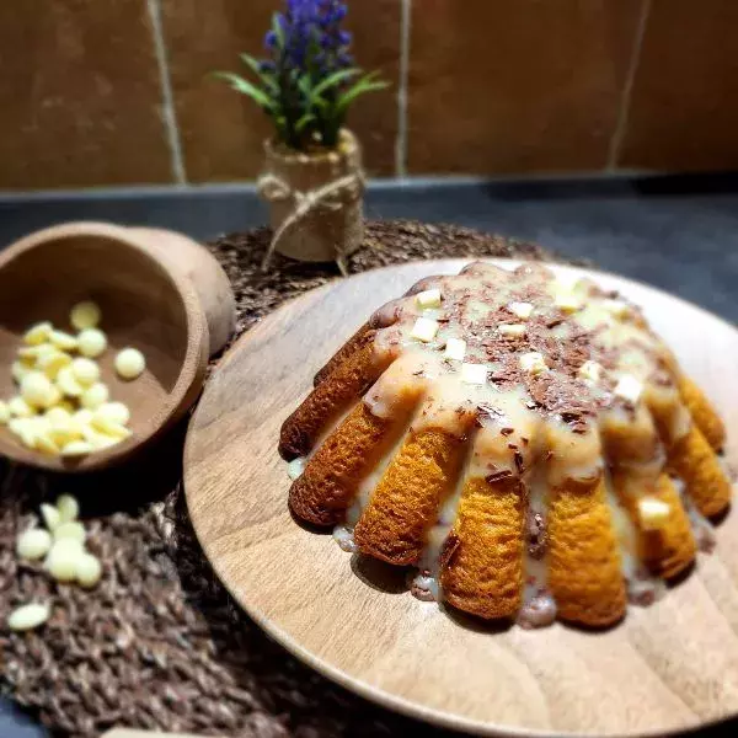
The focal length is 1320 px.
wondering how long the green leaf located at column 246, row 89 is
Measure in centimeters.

4.5cm

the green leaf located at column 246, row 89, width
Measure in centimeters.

0.9cm

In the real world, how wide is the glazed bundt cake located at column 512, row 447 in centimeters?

22.1cm

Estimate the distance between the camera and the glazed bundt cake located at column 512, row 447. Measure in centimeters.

64.1cm

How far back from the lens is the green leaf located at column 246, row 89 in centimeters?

87.4cm

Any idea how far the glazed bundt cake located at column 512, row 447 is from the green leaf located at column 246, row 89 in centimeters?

35.7cm

